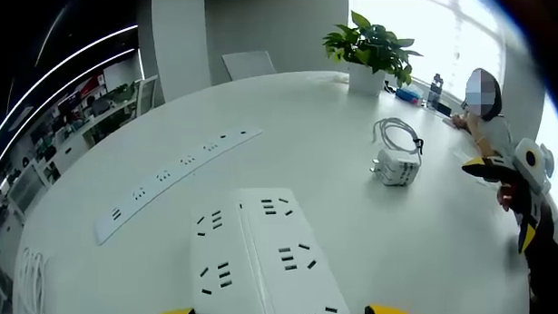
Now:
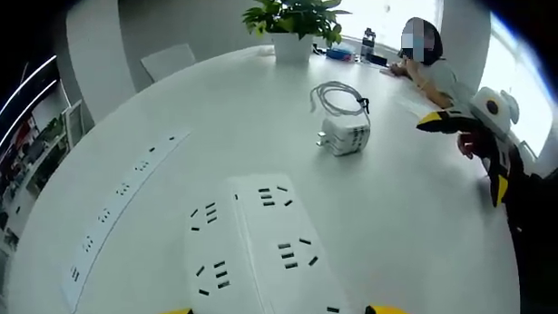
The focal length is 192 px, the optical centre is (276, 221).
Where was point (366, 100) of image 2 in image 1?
[421, 141]
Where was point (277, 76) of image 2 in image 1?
[346, 104]
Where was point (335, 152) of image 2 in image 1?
[385, 181]
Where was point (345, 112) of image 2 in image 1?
[401, 149]
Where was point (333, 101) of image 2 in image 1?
[392, 137]
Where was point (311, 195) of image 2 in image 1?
[355, 212]
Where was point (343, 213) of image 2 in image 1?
[380, 235]
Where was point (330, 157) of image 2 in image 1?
[380, 185]
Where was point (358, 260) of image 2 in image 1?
[383, 280]
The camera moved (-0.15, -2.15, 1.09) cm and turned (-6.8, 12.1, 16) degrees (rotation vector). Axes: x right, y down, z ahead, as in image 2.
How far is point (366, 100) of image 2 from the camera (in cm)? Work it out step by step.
In image 1: (421, 141)
Lens distortion: too large to triangulate
Depth by eye ≈ 20.2 cm
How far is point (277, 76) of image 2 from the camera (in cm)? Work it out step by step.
In image 1: (346, 104)
Lens distortion: too large to triangulate
Depth by eye ≈ 39.1 cm
